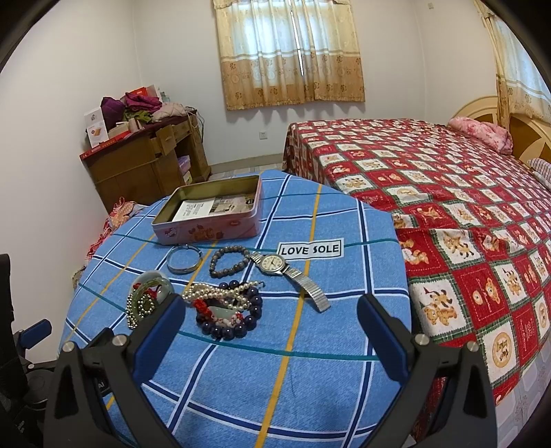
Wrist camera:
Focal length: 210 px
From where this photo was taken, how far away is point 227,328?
Relative to the camera, point 227,328 sits at a depth of 212 millimetres.

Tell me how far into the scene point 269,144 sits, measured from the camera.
The estimated depth of point 269,144 from the camera is 2233 millimetres.

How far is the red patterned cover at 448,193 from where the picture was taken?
The red patterned cover at 448,193 sits 365 millimetres from the camera.

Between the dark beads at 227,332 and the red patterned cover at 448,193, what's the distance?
The red patterned cover at 448,193 lies at a distance from the dark beads at 227,332 of about 543 millimetres.

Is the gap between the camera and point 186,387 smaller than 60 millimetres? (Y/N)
N

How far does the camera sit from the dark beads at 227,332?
The camera sees the dark beads at 227,332 at a depth of 207 millimetres.

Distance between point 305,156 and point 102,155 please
The segment joining point 305,156 and point 102,155 has a length of 1284 millimetres.

